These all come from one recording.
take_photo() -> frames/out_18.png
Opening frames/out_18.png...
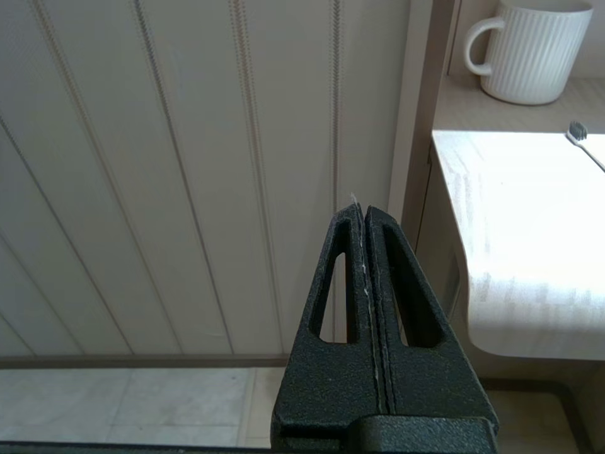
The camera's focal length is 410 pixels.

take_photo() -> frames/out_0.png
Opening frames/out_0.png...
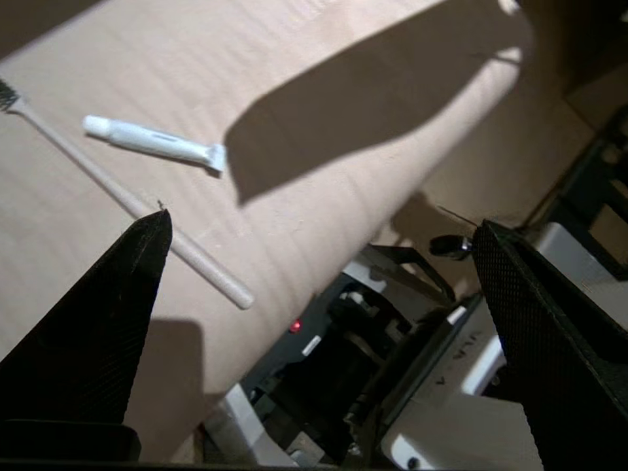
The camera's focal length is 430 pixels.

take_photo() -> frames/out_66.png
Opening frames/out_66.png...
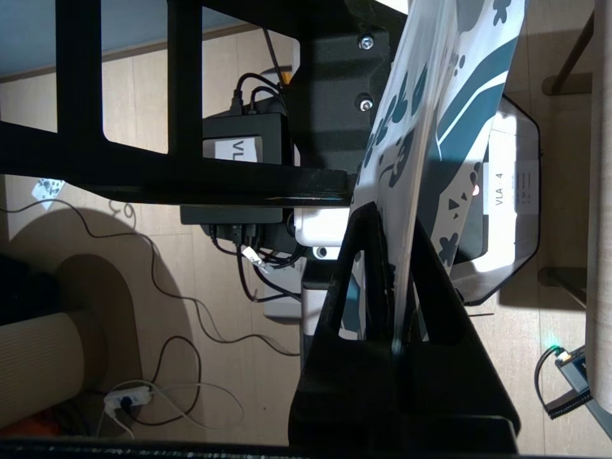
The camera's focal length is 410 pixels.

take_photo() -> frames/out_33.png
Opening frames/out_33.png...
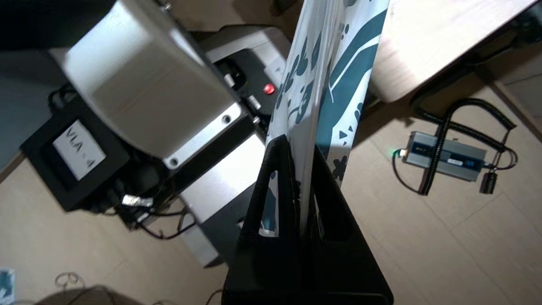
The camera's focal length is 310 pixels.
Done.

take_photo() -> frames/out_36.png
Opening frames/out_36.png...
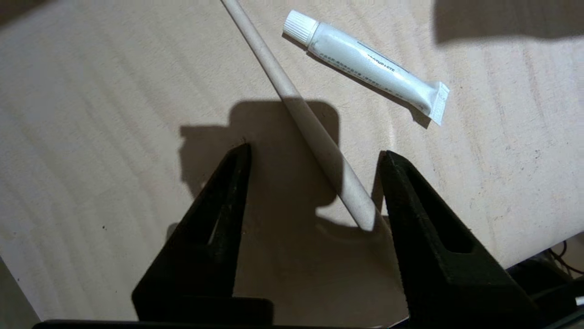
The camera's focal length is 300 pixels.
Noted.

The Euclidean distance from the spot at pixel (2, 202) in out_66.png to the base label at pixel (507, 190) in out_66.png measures 192 cm.
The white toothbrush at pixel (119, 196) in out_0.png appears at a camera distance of 21 cm.
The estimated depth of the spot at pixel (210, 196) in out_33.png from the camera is 41 cm.
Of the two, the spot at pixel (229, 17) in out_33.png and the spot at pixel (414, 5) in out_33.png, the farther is the spot at pixel (229, 17) in out_33.png.
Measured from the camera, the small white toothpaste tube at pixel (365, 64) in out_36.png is 11 cm away.
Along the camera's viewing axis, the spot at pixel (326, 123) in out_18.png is 56 cm out.
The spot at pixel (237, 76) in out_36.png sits 12 cm from the camera.
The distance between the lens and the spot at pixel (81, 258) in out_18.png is 78 cm.
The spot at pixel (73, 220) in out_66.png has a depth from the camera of 162 cm.
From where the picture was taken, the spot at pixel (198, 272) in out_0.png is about 22 cm away.
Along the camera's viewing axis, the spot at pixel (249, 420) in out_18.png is 92 cm out.
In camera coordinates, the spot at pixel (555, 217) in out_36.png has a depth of 13 cm.
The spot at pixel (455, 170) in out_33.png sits 97 cm from the camera.
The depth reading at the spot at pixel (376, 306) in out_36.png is 10 cm.
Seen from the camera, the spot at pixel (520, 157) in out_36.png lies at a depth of 13 cm.
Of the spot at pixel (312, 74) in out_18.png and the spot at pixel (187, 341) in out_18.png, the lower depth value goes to the spot at pixel (312, 74) in out_18.png.
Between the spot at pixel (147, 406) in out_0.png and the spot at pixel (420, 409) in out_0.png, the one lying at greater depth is the spot at pixel (420, 409) in out_0.png.
